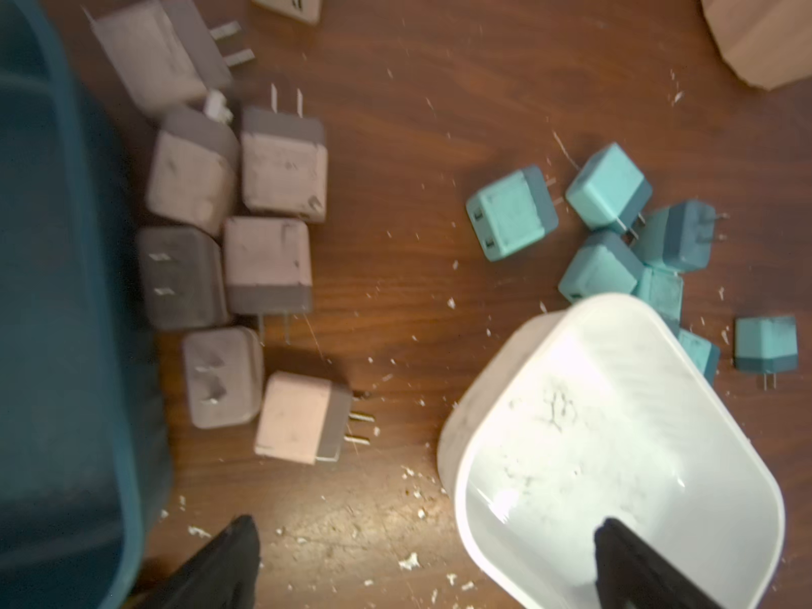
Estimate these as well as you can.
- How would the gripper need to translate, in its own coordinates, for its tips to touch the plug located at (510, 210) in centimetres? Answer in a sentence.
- Shift 5.5cm to the right, 4.9cm up and 15.1cm forward.
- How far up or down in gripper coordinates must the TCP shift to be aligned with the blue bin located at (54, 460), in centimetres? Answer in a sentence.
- The up/down move of the end effector in its own frame that lines it up with the blue bin located at (54, 460) is 4.8cm down.
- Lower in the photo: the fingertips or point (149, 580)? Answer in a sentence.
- Point (149, 580) is lower in the photo.
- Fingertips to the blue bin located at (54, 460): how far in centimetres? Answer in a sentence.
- The fingertips are 19.8cm from the blue bin.
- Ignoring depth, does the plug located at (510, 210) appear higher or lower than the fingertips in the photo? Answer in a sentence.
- In the photo, the plug located at (510, 210) appears higher than the fingertips.
